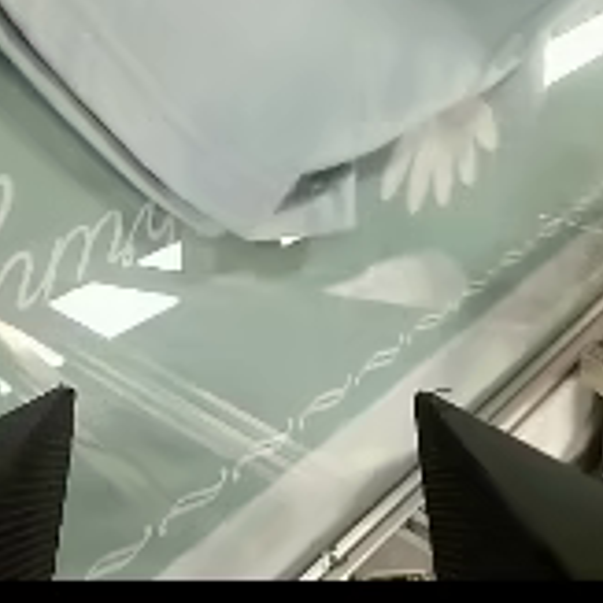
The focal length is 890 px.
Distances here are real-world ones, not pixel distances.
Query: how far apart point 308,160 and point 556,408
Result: Looks like 275 mm.
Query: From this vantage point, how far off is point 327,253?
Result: Close to 324 mm.
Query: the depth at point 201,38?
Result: Depth: 253 mm.
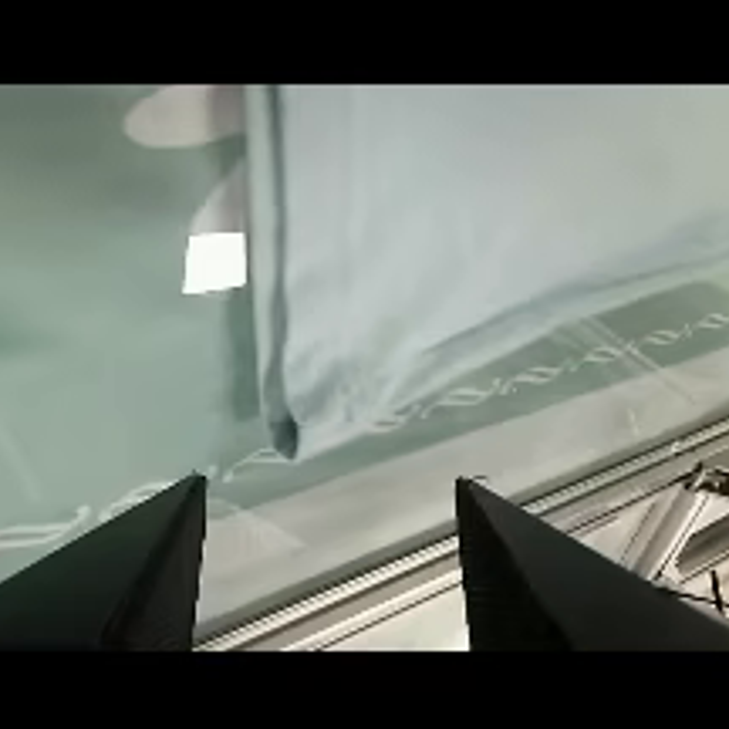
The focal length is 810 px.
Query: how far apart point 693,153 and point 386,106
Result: Looks like 138 mm.
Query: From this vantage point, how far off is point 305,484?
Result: Close to 270 mm.
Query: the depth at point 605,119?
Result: Depth: 243 mm.
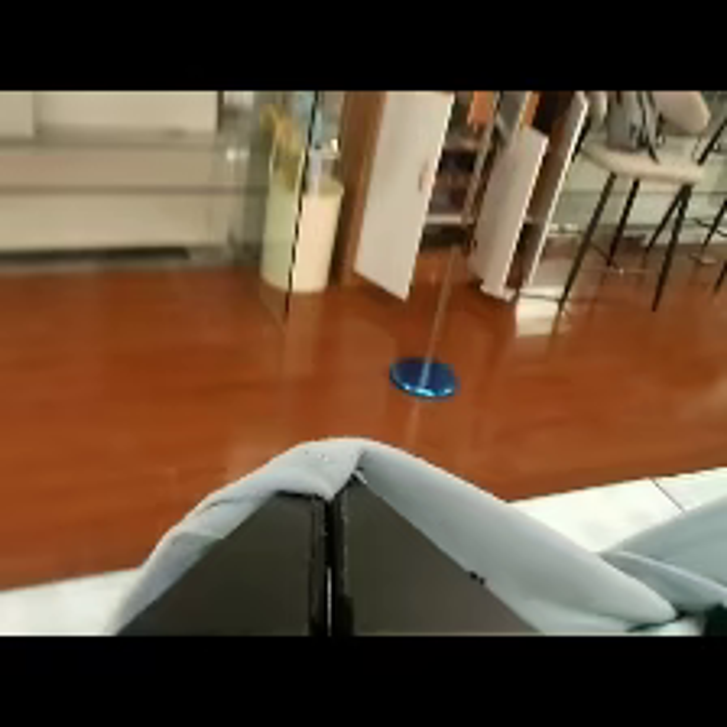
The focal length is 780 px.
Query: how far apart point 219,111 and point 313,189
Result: Looks like 416 mm.
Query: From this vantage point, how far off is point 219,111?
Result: Close to 2584 mm.
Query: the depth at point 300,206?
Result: Depth: 2539 mm.
